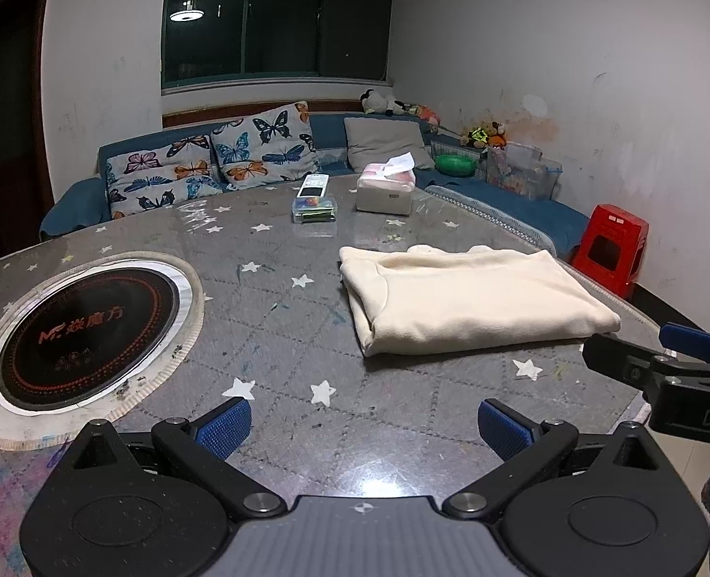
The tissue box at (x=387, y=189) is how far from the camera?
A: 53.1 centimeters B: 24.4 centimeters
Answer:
A
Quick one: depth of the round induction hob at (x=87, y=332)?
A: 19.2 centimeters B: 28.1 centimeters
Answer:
B
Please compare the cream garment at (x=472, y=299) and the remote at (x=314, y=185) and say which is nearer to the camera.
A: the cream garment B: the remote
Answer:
A
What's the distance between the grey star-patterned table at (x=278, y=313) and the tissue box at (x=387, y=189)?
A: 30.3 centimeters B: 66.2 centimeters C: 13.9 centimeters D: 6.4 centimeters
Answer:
A
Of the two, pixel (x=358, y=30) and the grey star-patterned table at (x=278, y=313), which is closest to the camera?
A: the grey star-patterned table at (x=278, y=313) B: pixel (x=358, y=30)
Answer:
A
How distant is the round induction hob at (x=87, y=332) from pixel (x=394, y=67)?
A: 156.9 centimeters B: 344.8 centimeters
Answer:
B
